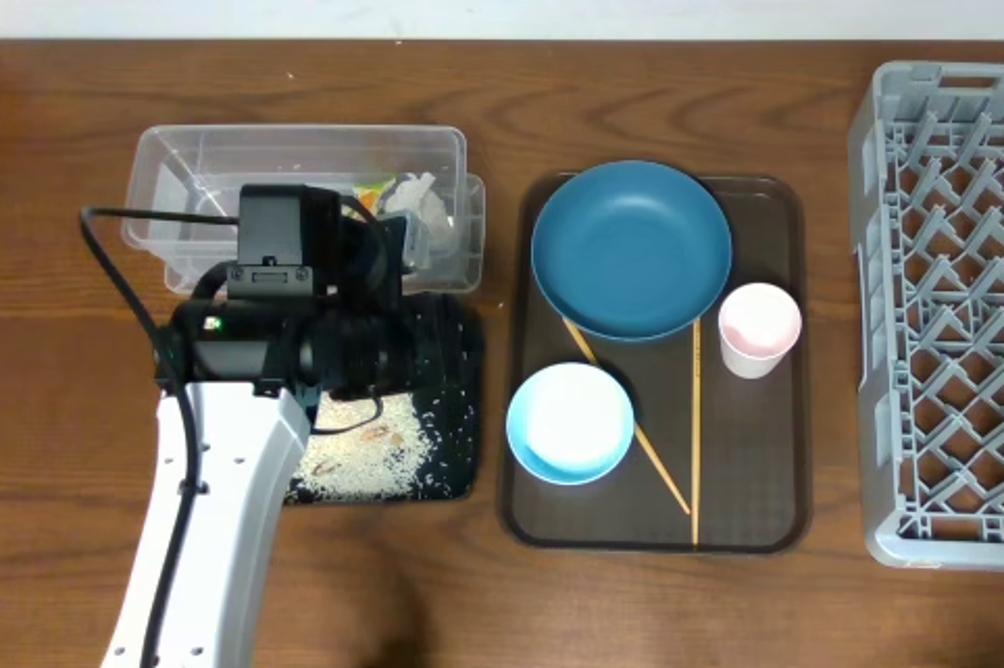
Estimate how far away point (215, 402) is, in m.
0.478
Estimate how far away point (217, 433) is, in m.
0.468
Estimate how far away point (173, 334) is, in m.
0.499
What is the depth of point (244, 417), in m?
0.473
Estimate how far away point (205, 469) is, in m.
0.459
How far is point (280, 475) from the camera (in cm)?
49.3
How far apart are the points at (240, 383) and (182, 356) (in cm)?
3.7
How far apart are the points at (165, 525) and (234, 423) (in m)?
0.058
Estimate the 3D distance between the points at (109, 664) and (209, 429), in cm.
11.6
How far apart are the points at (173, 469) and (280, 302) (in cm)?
10.6
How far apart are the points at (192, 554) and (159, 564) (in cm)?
1.5
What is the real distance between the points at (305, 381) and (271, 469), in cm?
5.7
